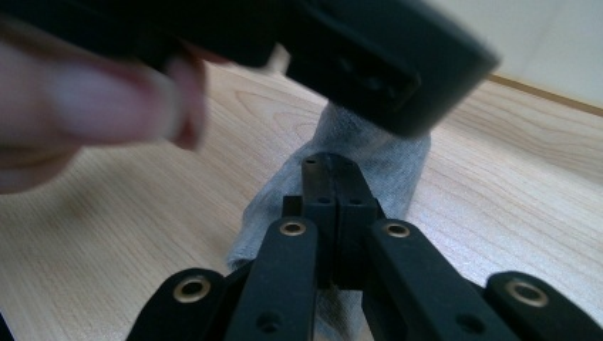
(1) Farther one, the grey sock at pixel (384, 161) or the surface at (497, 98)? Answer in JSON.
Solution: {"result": "surface at (497, 98)"}
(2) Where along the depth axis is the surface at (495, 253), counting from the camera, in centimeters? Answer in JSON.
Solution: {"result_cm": 11.0}
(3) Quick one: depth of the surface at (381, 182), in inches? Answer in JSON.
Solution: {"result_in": 4.1}
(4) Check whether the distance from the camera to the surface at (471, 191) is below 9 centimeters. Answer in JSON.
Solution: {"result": false}
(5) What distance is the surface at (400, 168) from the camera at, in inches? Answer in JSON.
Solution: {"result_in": 4.2}
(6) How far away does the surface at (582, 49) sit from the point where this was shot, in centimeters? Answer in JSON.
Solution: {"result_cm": 12.5}
